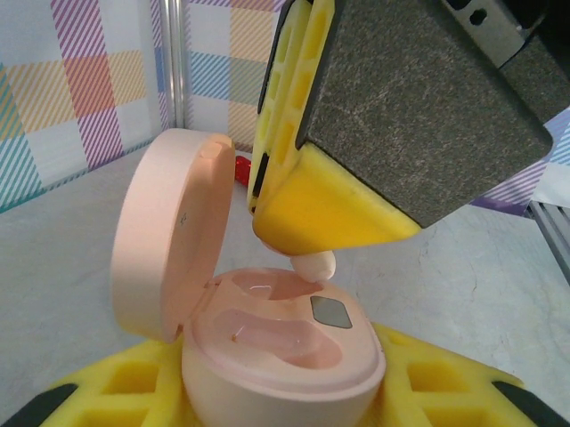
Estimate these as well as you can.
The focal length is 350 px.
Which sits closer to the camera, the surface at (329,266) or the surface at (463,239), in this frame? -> surface at (329,266)
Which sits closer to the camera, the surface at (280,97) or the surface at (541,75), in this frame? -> surface at (541,75)
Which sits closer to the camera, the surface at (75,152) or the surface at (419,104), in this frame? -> surface at (419,104)
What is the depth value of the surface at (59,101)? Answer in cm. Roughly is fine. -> 52
